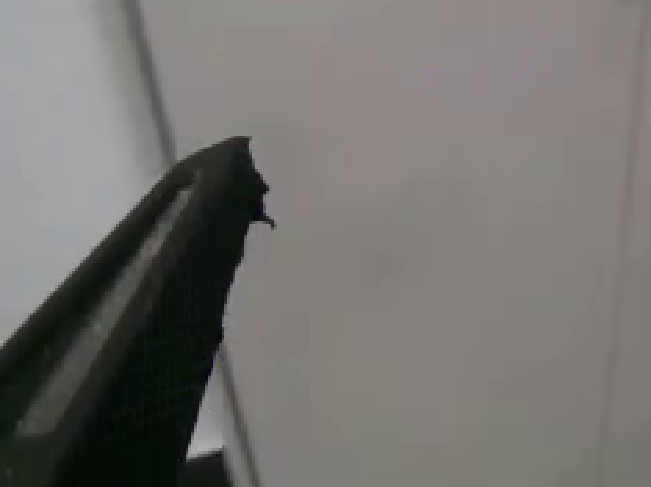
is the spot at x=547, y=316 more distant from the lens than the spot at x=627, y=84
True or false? true
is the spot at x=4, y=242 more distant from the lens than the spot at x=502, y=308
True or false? true
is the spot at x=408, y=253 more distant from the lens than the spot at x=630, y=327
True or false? false
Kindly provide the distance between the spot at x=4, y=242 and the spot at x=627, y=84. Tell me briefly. Looks like 38.6 cm.
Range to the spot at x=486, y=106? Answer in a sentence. That's 36.3 cm.
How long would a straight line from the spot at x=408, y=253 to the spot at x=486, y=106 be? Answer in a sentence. That's roughly 7.3 cm.
